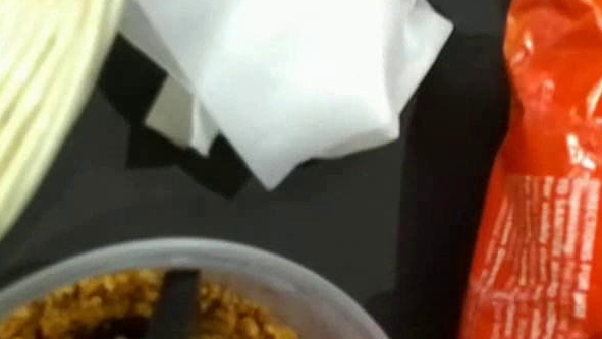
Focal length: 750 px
The distance from the camera to the spot at pixel x=54, y=234 is 166 mm.
Of the crumpled white napkin at x=291, y=13 and the wicker basket at x=24, y=125, the camera is farther from the crumpled white napkin.
From where the picture was taken, the spot at pixel x=486, y=56 is about 214 mm away.
Of the spot at pixel x=254, y=271 and the spot at pixel x=462, y=333, the more remote from the camera is the spot at pixel x=462, y=333.
The camera is separated from the spot at pixel x=418, y=236 by 206 mm.
The spot at pixel x=486, y=56 and the crumpled white napkin at x=291, y=13 are 72 mm apart.
The depth of the spot at pixel x=89, y=124 is 169 mm.
